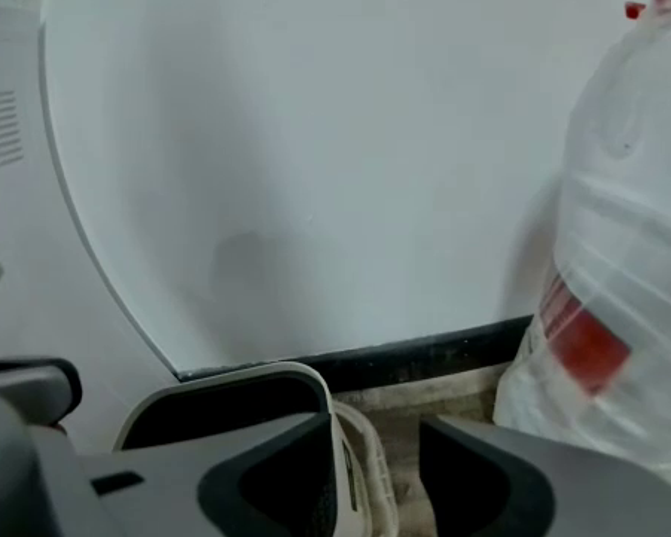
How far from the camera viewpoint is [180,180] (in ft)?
0.764

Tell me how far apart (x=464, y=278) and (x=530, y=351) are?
0.119 metres

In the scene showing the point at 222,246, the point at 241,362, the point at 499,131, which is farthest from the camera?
the point at 241,362

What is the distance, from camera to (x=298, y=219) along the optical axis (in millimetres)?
245

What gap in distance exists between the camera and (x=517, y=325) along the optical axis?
27.7 centimetres

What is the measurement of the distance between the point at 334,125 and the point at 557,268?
237 mm

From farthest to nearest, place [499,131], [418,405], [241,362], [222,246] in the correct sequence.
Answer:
1. [241,362]
2. [418,405]
3. [222,246]
4. [499,131]

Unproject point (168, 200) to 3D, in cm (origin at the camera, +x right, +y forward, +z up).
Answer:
(-19.9, 24.3, 8.6)

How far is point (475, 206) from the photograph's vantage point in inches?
8.65

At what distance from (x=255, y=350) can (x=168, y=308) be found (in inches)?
5.94

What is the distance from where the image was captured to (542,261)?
0.234m

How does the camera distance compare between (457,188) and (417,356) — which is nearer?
(457,188)

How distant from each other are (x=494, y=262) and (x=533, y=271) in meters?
0.071

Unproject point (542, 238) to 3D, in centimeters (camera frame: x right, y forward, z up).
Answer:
(26.3, 22.2, 4.9)

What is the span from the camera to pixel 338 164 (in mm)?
218

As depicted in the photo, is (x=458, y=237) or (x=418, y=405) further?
(x=418, y=405)

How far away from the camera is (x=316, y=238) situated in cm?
25.3

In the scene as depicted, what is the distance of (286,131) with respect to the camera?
20.8cm

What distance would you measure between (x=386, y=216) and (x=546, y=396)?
234 mm

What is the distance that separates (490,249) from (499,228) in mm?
28

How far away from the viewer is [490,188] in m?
0.209

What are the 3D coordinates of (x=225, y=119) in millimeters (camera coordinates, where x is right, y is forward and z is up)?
(-113, 205, 152)

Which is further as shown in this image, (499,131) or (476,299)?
(476,299)
